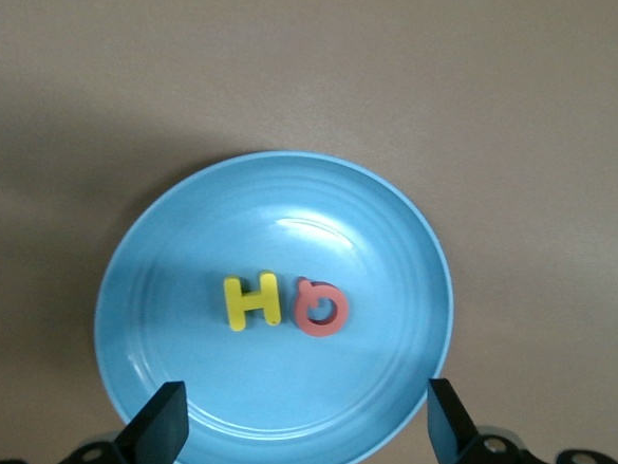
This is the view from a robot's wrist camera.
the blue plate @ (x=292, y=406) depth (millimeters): 255
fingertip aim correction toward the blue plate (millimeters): left by 15, then down by 57
